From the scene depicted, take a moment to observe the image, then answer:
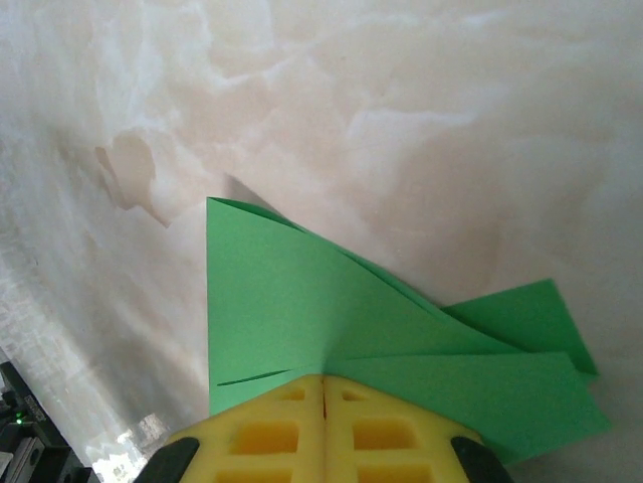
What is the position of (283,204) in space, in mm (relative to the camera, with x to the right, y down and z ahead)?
(-8, -9, 85)

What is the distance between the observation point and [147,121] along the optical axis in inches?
4.36

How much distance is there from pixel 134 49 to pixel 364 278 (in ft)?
0.287

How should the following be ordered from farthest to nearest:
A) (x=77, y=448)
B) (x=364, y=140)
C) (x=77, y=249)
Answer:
(x=77, y=448) → (x=77, y=249) → (x=364, y=140)

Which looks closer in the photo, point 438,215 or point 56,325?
point 438,215

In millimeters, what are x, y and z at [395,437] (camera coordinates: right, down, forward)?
(13, 35, 72)

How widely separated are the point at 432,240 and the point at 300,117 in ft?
0.111

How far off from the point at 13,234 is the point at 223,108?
245mm

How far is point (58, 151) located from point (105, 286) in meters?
0.059

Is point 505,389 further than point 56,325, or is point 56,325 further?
point 56,325

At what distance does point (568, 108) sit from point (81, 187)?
0.544 feet

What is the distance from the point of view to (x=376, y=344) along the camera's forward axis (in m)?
0.079

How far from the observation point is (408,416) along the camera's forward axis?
7.0 centimetres

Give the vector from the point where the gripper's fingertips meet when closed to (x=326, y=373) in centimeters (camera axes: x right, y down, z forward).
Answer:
(0.0, -0.6, -0.3)

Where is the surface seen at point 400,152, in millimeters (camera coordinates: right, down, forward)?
(13, -15, 64)

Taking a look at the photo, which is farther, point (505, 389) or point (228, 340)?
point (228, 340)

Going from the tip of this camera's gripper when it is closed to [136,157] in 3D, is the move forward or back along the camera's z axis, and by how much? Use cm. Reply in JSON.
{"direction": "forward", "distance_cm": 2.7}

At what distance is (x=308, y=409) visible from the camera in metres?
0.073

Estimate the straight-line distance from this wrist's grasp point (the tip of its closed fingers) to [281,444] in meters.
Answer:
0.023

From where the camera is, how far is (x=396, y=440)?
2.83 inches

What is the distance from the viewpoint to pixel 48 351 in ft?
0.943

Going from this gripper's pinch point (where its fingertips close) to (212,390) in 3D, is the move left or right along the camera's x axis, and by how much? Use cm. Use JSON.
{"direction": "left", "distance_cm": 3.6}

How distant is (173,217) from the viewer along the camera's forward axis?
0.117 meters

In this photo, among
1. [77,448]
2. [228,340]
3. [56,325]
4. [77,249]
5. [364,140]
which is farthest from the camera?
[77,448]

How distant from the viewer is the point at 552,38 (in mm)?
47

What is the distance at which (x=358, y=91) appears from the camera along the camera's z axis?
0.066m

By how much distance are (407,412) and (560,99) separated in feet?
0.182
